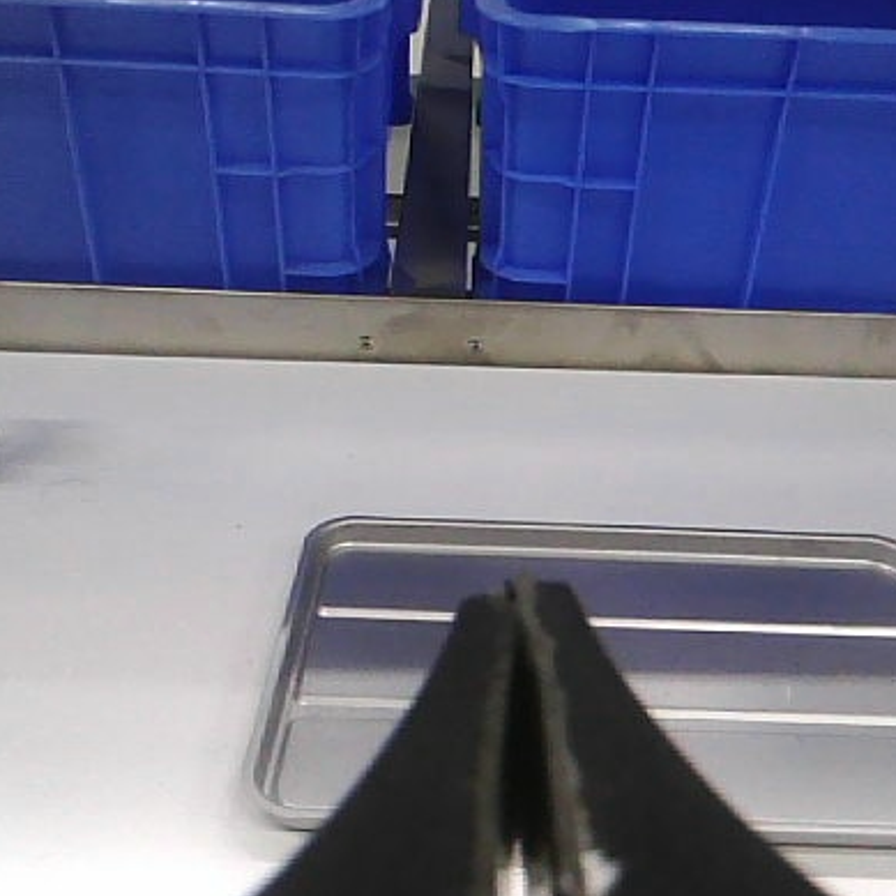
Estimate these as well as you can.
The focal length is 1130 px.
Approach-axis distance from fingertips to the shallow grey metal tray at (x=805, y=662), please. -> 0.23 m ahead.
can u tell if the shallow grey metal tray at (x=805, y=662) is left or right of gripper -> I'd say right.
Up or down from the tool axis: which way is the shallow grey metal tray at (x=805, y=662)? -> The gripper should go down.
